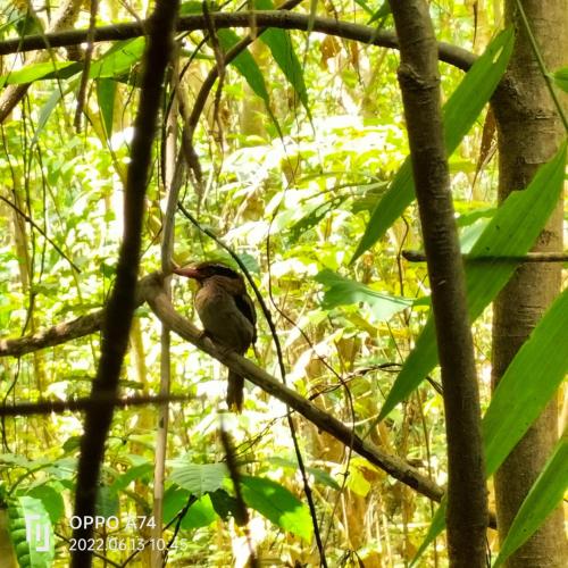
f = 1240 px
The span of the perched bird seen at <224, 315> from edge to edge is seven centimetres.
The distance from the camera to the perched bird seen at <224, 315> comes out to one hundred sixty-eight centimetres.
